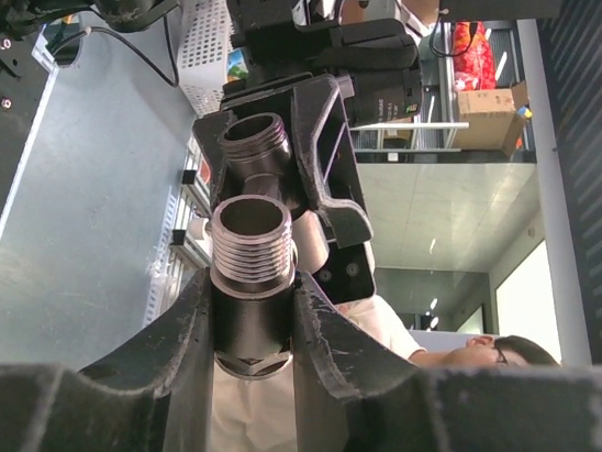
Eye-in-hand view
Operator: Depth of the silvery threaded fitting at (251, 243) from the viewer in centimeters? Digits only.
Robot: 11
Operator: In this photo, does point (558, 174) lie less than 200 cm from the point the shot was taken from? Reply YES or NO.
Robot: NO
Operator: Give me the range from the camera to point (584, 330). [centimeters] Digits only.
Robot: 384
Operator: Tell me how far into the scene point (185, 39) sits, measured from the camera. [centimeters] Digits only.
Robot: 82
